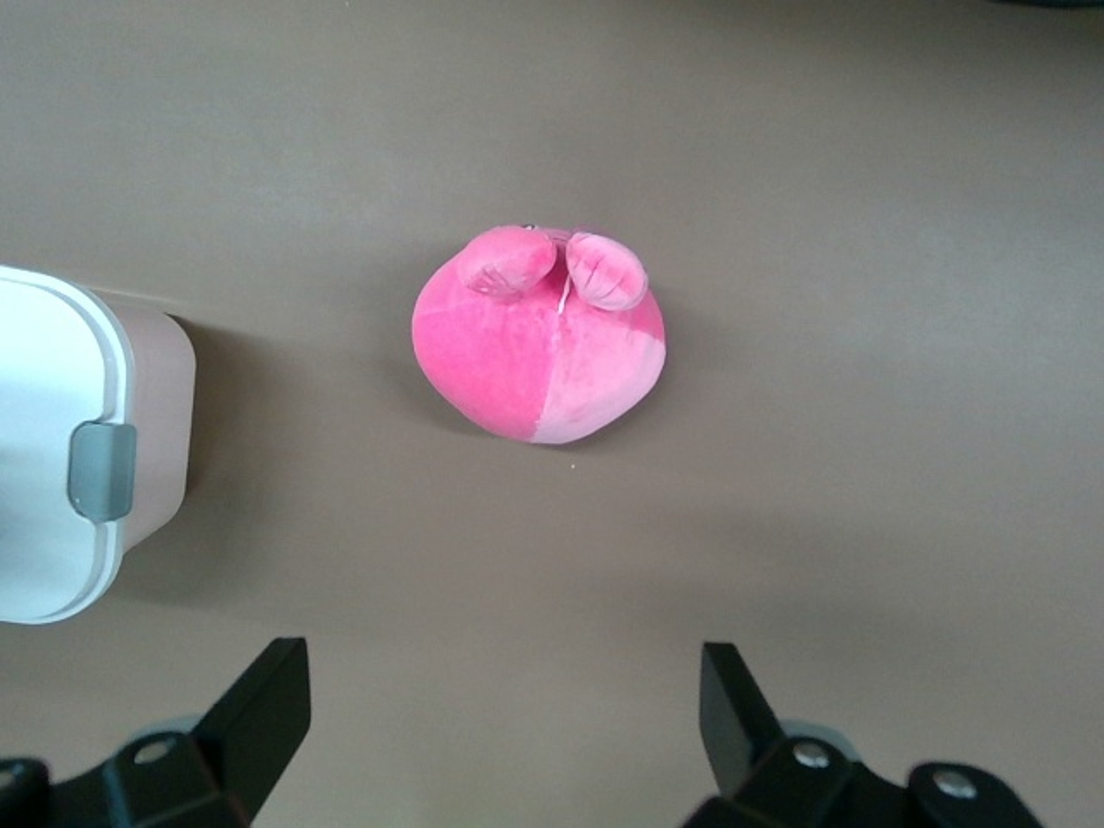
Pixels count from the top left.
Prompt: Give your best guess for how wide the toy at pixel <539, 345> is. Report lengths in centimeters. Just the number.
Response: 18.6

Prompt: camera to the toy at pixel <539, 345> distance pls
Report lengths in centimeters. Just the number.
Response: 43.6

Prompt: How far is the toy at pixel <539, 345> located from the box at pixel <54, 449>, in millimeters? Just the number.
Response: 319

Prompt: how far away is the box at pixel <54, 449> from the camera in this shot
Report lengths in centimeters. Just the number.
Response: 42.6

